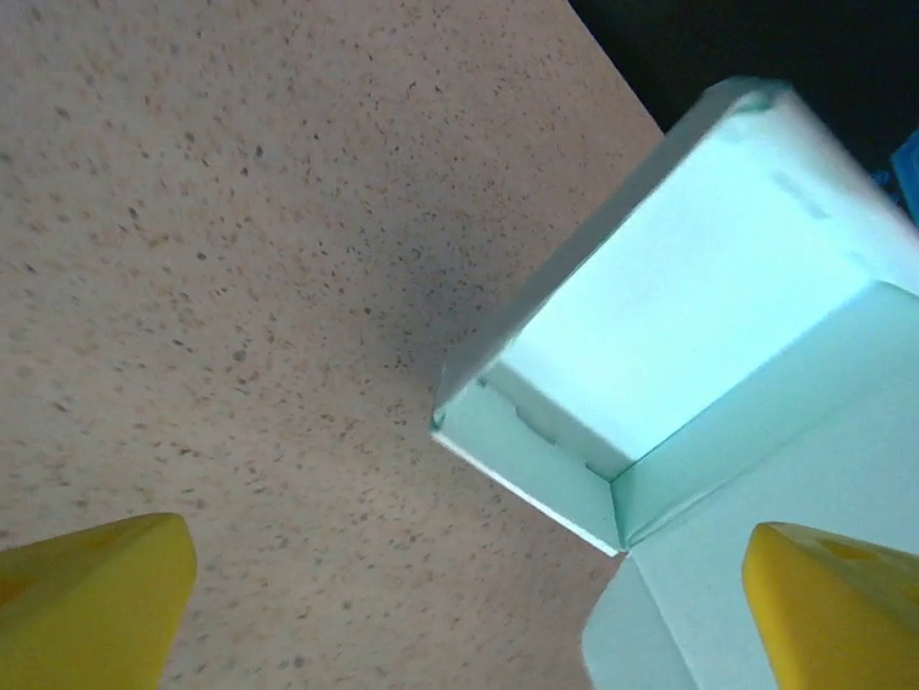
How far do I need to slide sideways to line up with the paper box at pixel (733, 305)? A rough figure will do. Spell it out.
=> right by nine centimetres
